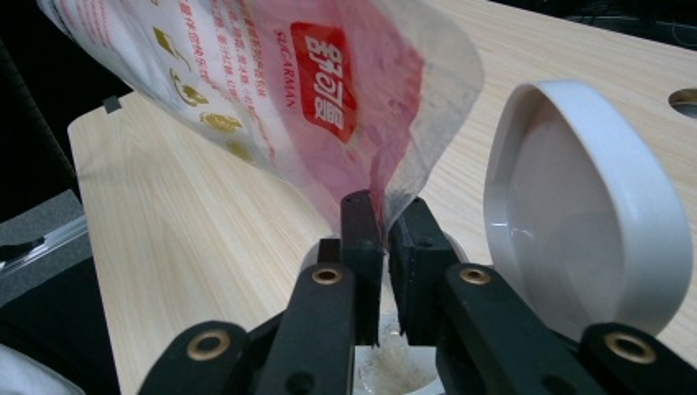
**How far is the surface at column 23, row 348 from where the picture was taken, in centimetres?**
34.3 cm

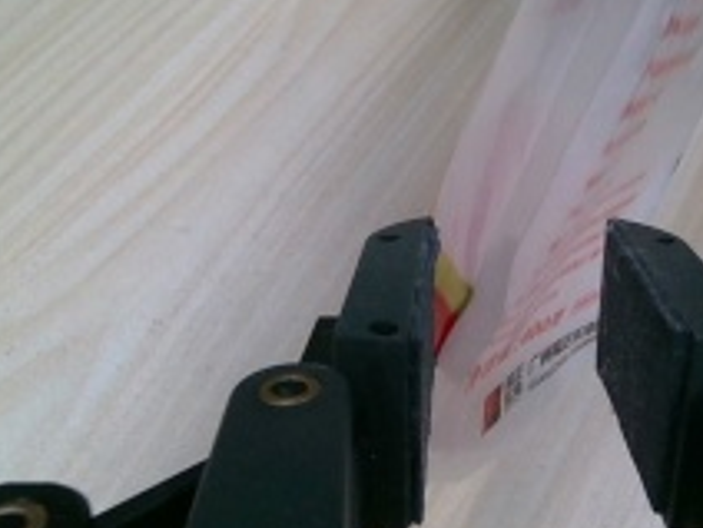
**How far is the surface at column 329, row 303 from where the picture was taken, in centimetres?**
22.2 cm

